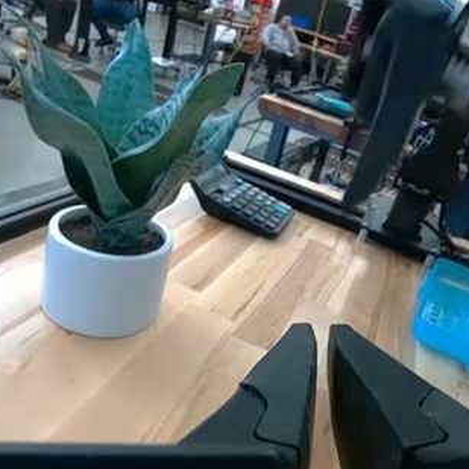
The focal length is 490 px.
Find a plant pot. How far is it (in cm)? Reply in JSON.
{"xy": [100, 287], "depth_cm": 37.3}
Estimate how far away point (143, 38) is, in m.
0.415
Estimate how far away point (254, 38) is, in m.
4.427
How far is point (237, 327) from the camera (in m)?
0.465
